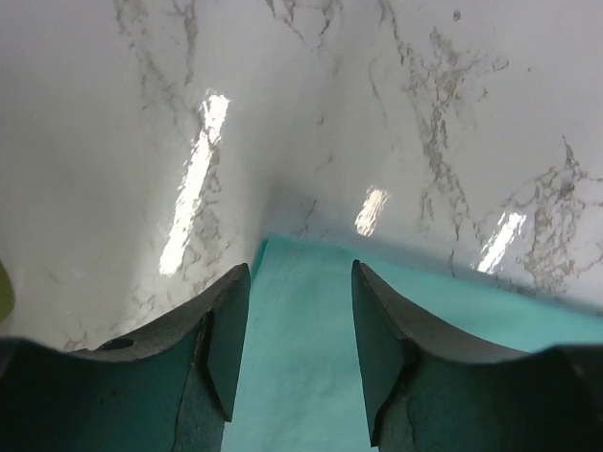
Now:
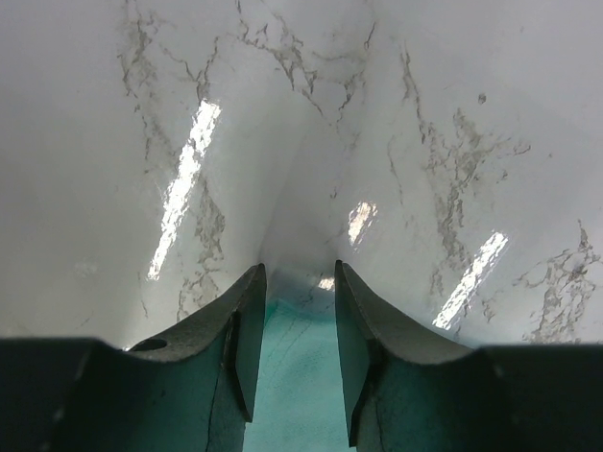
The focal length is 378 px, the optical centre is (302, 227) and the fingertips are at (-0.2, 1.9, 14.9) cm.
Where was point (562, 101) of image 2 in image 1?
[535, 14]
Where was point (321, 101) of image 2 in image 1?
[301, 28]
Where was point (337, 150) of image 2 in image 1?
[320, 76]
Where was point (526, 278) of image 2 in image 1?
[515, 198]
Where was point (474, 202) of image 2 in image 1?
[457, 122]
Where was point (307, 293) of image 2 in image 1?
[302, 222]
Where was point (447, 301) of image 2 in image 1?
[439, 225]
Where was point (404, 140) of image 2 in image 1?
[384, 62]
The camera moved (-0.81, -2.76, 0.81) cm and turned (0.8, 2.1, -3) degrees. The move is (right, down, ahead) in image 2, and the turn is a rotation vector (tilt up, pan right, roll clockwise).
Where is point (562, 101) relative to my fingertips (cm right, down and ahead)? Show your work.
Same point in image 1: (535, 14)
Lens distortion: small
Corrected for the turn = (535, 14) rotated by (-0.8, -2.1, 3) degrees = (525, 37)
Parallax in y = 37 - 101 = -64 px
Pixels from centre = 37 - 227 = -190 px
Depth = (focal length * move down - pixels from centre * move ahead) / parallax = (378 * (-2.76) - (-190) * 0.81) / (-64) = (-1043.28 - (-153.9)) / (-64) = -889.38 / (-64) = 13.9 cm
Right of the camera = (x - centre x) * depth / focal length = (562 - 302) * 13.9 / 378 = 9.6 cm
Down from the camera = (y - centre y) * depth / focal length = (101 - 227) * 13.9 / 378 = -4.6 cm
Offset = (right, down, depth) - fingertips = (9.6, -4.6, 13.9) - (-0.2, 1.9, 14.9) = (9.8, -6.5, -1.0) cm
If I closed now, would that point be between the fingertips? no
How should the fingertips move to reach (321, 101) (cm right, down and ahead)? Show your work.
Same point in image 1: (301, 28)
Lens distortion: small
Corrected for the turn = (301, 28) rotated by (-0.8, -2.1, 3) degrees = (297, 34)
Parallax in y = 34 - 101 = -67 px
Pixels from centre = 34 - 227 = -193 px
Depth = (focal length * move down - pixels from centre * move ahead) / parallax = (378 * (-2.76) - (-193) * 0.81) / (-67) = (-1043.28 - (-156.33)) / (-67) = -886.95 / (-67) = 13.2 cm
Right of the camera = (x - centre x) * depth / focal length = (321 - 302) * 13.2 / 378 = 0.7 cm
Down from the camera = (y - centre y) * depth / focal length = (101 - 227) * 13.2 / 378 = -4.4 cm
Offset = (right, down, depth) - fingertips = (0.7, -4.4, 13.2) - (-0.2, 1.9, 14.9) = (0.9, -6.3, -1.7) cm
If I closed now, would that point be between the fingertips? no
